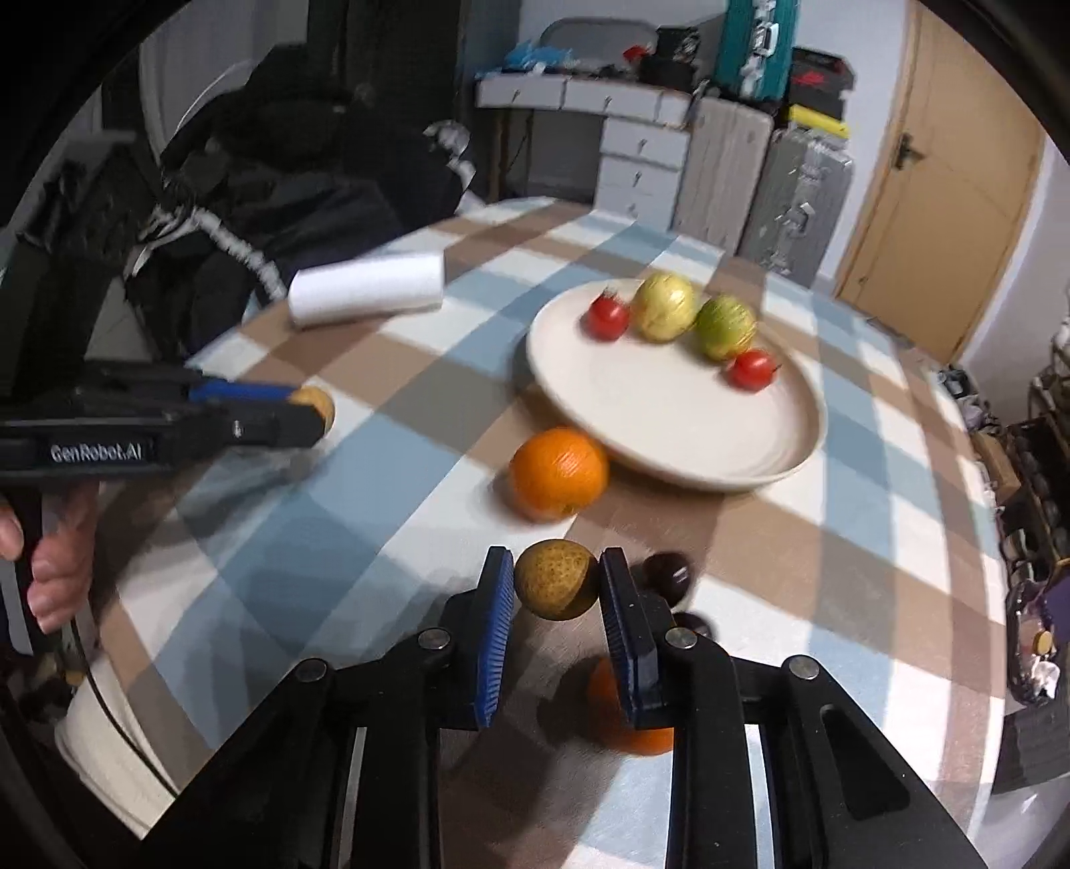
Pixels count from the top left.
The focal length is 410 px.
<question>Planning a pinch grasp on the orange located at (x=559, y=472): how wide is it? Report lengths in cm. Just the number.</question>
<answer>4.1</answer>
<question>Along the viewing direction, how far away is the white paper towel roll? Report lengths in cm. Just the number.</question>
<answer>26.5</answer>
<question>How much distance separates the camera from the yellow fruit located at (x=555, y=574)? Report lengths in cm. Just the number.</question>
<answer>11.9</answer>
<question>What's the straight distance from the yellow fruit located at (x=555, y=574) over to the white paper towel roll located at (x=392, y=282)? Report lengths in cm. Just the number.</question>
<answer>25.2</answer>
